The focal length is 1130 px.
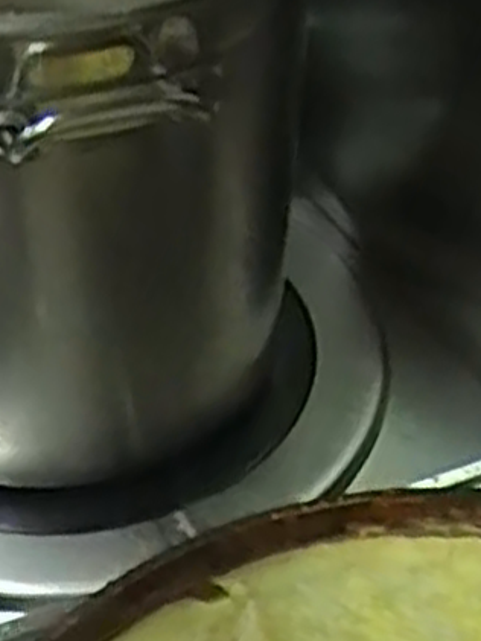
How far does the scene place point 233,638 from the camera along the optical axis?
0.558m

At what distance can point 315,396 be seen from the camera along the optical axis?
0.996 m

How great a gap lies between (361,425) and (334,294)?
14.1 centimetres

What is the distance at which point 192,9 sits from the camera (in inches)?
31.38

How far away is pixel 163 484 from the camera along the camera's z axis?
881 millimetres

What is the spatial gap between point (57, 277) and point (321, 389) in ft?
0.974

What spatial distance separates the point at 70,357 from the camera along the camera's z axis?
84.1 cm

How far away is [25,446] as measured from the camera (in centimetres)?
85.7

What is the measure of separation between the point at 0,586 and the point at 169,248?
0.276m

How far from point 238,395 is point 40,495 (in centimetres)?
17.9

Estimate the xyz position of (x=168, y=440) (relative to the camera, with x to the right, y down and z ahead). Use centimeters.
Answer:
(-5.7, 9.5, 88.5)

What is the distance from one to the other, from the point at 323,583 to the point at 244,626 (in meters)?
0.051

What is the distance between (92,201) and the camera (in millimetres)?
769

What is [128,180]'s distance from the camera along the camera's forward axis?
2.509ft

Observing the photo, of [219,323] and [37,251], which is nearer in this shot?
[37,251]

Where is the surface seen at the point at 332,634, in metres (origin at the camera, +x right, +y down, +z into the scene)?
(0.047, 0.159, 0.565)

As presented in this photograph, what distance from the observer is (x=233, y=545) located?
58.4 cm

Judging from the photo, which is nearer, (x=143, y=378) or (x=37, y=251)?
(x=37, y=251)

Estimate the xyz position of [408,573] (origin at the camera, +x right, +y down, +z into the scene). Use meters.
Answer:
(0.089, 0.135, 0.601)

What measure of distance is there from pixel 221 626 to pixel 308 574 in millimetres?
57
